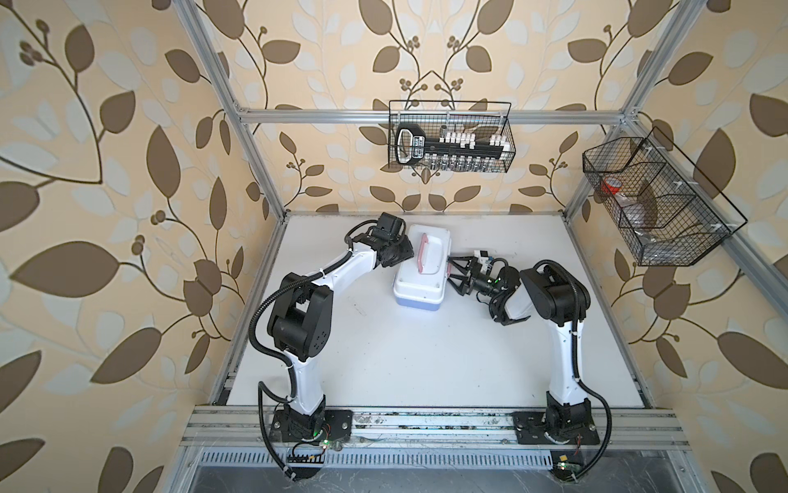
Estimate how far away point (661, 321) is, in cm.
82.7
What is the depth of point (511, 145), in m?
0.846
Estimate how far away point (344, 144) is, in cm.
102.3
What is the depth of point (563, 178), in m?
1.120
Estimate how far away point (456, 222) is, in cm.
121.6
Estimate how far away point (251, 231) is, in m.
1.063
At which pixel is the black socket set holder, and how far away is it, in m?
(449, 150), 0.851 m
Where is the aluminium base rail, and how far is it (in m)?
(205, 427), 0.765 m
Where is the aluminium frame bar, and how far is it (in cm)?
(380, 118), 91.4 cm
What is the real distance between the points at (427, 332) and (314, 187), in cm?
68.4
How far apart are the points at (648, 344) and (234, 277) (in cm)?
125.5
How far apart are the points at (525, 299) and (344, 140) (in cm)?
74.7
